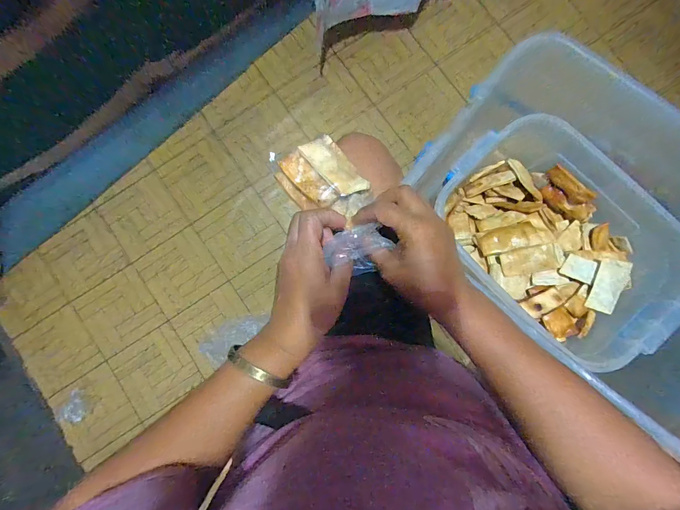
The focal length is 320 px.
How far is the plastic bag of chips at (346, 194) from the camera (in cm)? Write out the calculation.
Edge pixels: (281, 158), (375, 269)
True size ~ 15.8 cm
Size in the image = sqrt((375 - 281)**2 + (269 - 158)**2) = 145 px
Distance = focal length * true size / size in the image = 320 * 15.8 / 145 = 34.9 cm
